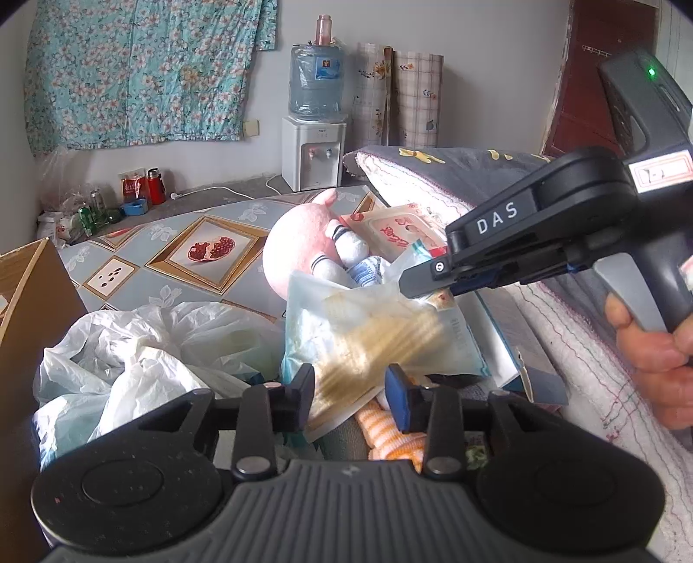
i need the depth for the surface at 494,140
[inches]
83.7 in
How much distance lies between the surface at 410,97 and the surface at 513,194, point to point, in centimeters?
181.1 cm
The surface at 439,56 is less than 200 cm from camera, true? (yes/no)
yes
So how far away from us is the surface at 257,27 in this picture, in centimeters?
113.1 cm
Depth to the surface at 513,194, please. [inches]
3.6 in
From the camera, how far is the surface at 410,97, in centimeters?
152.4 cm
